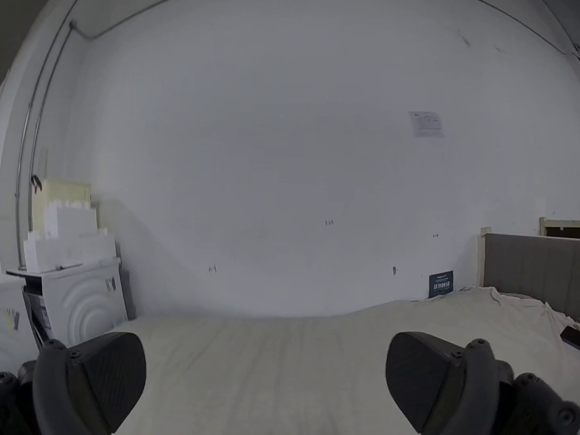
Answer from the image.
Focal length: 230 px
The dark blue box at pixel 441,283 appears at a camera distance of 40.0 inches.
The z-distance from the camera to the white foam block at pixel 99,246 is 43.4 inches.
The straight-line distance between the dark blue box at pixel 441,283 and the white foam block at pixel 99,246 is 78.3 inches.
